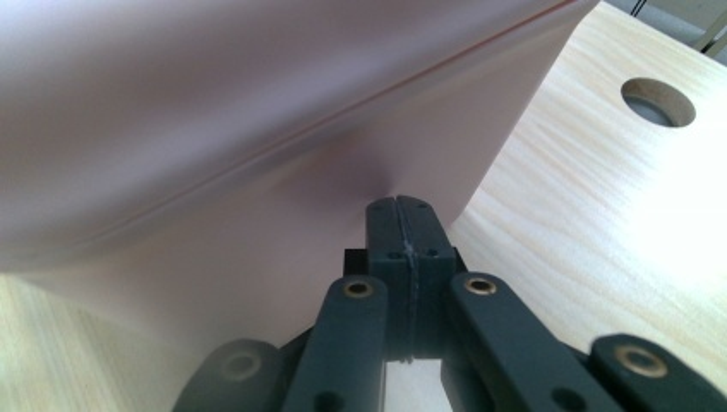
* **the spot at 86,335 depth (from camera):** 0.160m
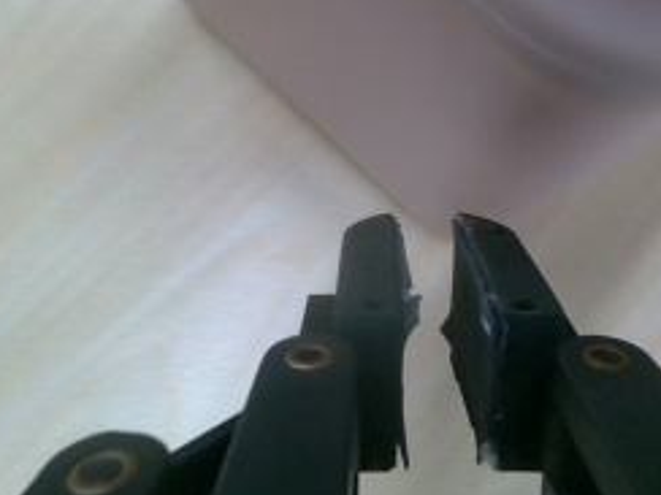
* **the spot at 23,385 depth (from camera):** 0.185m
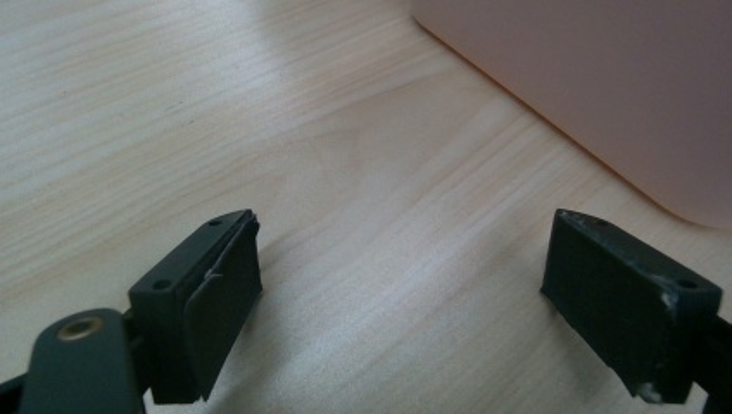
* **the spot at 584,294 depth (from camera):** 0.077m
